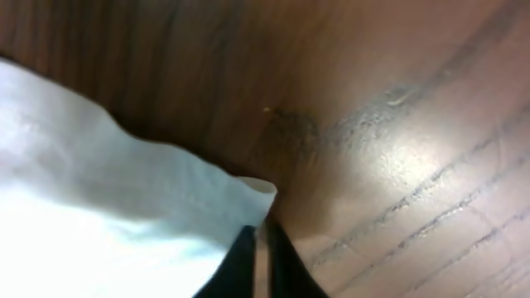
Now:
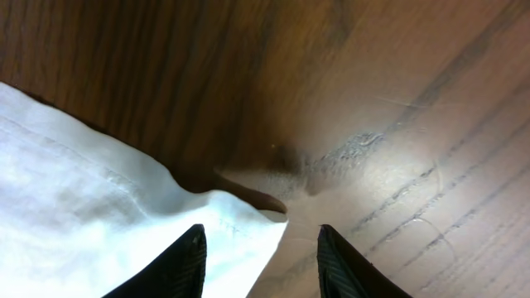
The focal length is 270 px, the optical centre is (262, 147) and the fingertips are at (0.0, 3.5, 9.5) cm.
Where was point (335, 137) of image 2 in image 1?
[353, 96]
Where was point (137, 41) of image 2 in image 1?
out of view
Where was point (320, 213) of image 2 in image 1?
[333, 200]
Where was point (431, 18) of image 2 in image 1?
out of view
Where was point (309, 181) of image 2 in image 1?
[317, 157]
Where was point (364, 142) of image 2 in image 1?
[394, 102]
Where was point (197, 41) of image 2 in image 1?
out of view
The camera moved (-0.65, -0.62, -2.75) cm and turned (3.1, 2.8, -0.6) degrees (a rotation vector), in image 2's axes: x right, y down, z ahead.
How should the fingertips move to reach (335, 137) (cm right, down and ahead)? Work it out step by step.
Same point in image 1: (353, 96)
Lens distortion: small
Corrected for the turn = (353, 96) rotated by (-3.1, -2.8, 0.6) degrees = (338, 113)
Parallax in y = 113 - 137 = -24 px
Pixels from centre = 113 - 147 = -34 px
Depth = (focal length · move down - pixels from centre · move ahead) / parallax = (270 · (-0.62) - (-34) · (-2.75)) / (-24) = (-167.4 - 93.5) / (-24) = -260.9 / (-24) = 10.9 cm
Right of the camera = (x - centre x) · depth / focal length = (335 - 262) · 10.9 / 270 = 2.9 cm
Down from the camera = (y - centre y) · depth / focal length = (137 - 147) · 10.9 / 270 = -0.4 cm
Offset = (right, down, depth) - fingertips = (2.9, -0.4, 10.9) - (0.0, 3.5, 9.5) = (2.9, -3.9, 1.4) cm
Would the fingertips close on that exact spot? no
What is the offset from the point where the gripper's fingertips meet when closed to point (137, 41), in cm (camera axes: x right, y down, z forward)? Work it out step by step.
Same point in image 1: out of view, so can't triangulate
Depth ≈ 9.7 cm
Right of the camera = (x - centre x) · depth / focal length = (137 - 262) · 9.7 / 270 = -4.5 cm
Down from the camera = (y - centre y) · depth / focal length = (41 - 147) · 9.7 / 270 = -3.8 cm
Offset = (right, down, depth) - fingertips = (-4.5, -3.8, 9.7) - (0.0, 3.5, 9.5) = (-4.5, -7.3, 0.2) cm
Would the fingertips close on that exact spot? no
